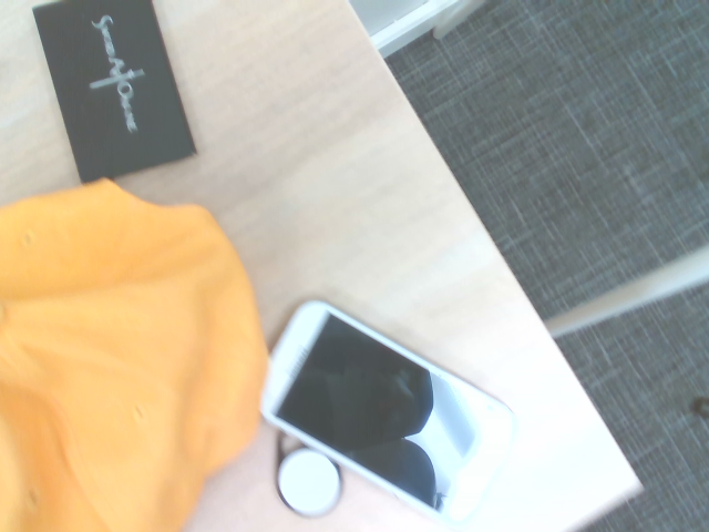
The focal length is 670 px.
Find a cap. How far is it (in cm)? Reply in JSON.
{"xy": [110, 366], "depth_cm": 26.8}
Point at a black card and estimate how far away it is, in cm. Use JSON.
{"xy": [110, 90], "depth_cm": 35.0}
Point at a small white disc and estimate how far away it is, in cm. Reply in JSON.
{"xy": [308, 484], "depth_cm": 34.9}
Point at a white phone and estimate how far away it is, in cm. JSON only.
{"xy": [388, 409], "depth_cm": 34.9}
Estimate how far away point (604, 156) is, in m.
1.079
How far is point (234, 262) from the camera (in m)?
0.312
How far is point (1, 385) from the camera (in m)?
0.259
